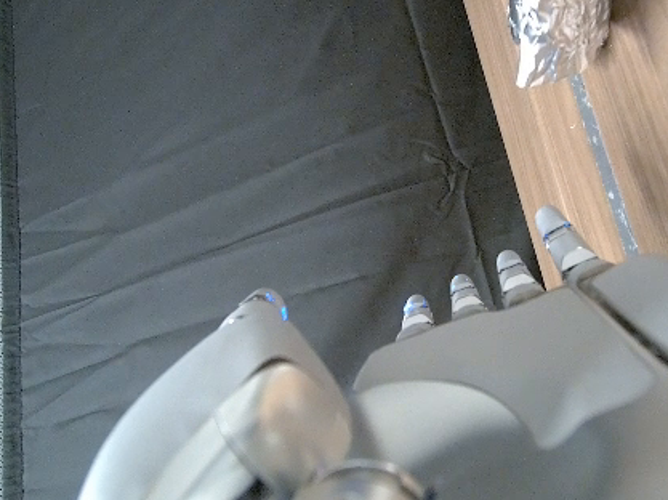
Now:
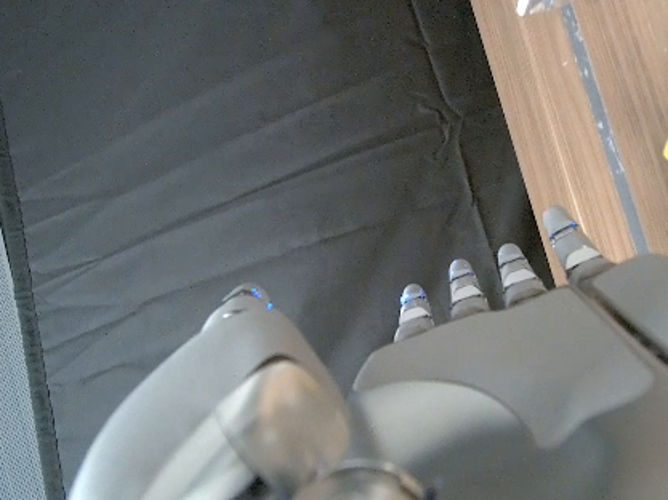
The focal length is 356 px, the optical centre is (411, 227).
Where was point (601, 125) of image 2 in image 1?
[612, 195]
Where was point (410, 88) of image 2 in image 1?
[417, 138]
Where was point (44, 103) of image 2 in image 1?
[57, 137]
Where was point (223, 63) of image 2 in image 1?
[233, 106]
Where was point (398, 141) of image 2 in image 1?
[401, 190]
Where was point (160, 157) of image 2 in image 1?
[163, 196]
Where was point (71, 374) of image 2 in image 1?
[47, 417]
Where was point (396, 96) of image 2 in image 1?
[402, 145]
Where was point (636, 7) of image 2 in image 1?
[650, 80]
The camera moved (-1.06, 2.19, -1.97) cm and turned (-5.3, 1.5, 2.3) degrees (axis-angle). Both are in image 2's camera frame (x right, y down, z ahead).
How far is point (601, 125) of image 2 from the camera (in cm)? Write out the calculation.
In image 1: (612, 195)
Lens distortion: small, but non-square pixels can throw off triangulation
Depth ≈ 26.8 cm
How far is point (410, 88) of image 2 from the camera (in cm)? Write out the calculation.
In image 1: (417, 138)
Lens distortion: small, but non-square pixels can throw off triangulation
Depth ≈ 55.1 cm
